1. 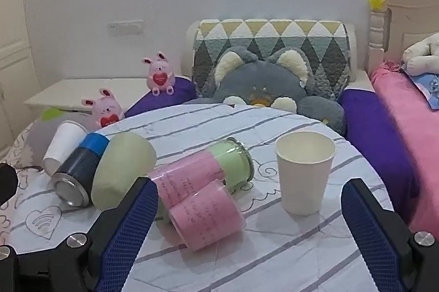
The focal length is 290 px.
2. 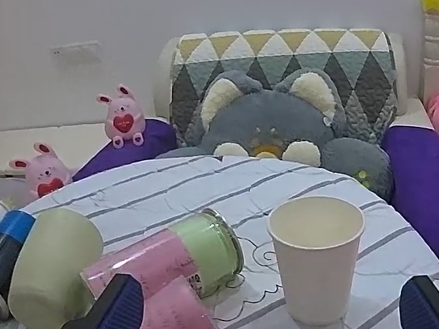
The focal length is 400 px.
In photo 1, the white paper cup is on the right.
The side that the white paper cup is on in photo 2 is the right.
